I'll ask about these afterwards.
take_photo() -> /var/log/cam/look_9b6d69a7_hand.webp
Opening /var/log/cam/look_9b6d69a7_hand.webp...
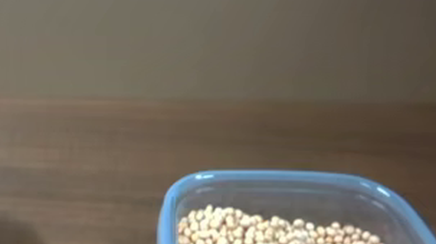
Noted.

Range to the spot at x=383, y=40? 24.7 inches
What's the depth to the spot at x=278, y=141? 21.7 inches
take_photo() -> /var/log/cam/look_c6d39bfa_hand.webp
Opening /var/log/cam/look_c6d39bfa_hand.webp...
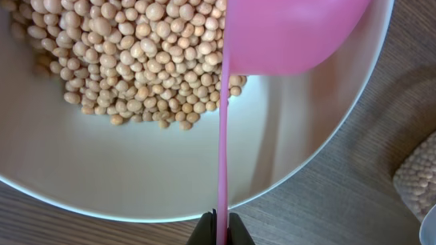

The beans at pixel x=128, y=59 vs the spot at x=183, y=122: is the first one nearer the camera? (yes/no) Yes
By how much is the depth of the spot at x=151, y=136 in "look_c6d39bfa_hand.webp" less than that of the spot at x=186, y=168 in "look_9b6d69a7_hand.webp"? 12.9 inches
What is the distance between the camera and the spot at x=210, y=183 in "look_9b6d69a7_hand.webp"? 13.4 inches
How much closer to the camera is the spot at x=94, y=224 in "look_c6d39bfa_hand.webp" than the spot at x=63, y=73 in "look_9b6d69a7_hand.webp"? 13.9 inches
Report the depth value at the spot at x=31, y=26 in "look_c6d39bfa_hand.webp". 4.8 inches
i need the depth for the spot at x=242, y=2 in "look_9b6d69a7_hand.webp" 23.1 inches
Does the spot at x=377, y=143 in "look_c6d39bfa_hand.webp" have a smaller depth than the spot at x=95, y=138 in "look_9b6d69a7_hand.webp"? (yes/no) Yes
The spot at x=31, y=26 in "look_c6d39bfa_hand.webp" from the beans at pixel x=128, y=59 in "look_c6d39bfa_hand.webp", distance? 1.8 inches
